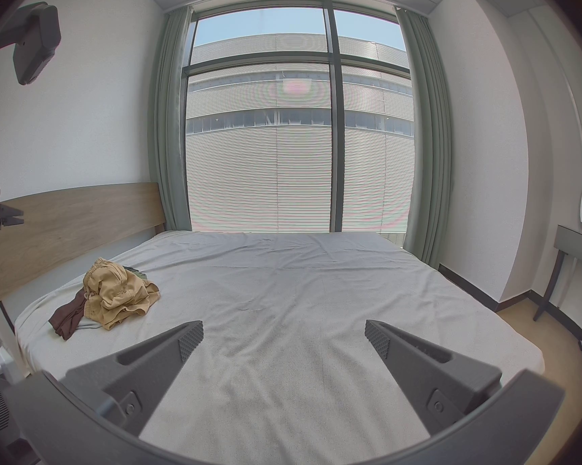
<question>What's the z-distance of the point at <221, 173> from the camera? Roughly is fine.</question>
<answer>~1.5 m</answer>
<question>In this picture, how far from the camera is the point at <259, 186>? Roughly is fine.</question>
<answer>~1.5 m</answer>
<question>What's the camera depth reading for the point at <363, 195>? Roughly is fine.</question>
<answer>~1.5 m</answer>
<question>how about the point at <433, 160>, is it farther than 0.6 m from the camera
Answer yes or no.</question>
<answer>yes</answer>
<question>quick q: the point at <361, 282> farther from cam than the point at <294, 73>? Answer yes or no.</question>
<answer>no</answer>
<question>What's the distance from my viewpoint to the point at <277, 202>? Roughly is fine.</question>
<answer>~1.6 m</answer>
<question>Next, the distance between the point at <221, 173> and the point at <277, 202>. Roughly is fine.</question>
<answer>~0.6 m</answer>
